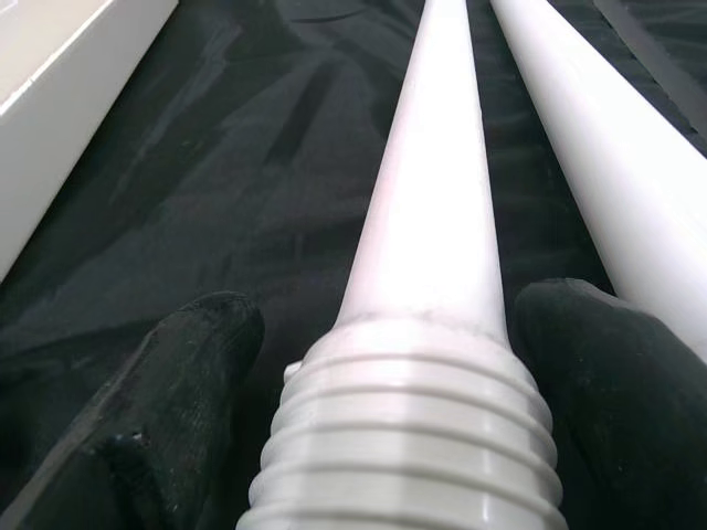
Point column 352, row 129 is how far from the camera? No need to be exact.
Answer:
approx. 18 cm
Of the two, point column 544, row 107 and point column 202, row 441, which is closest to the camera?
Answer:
point column 202, row 441
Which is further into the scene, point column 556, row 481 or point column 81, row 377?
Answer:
point column 81, row 377
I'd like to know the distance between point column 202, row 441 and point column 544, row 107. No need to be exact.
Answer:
approx. 16 cm
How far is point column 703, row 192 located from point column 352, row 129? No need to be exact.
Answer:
approx. 12 cm
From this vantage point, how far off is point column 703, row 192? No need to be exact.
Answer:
approx. 11 cm
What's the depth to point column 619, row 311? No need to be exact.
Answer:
approx. 7 cm
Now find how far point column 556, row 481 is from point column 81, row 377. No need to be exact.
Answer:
approx. 11 cm
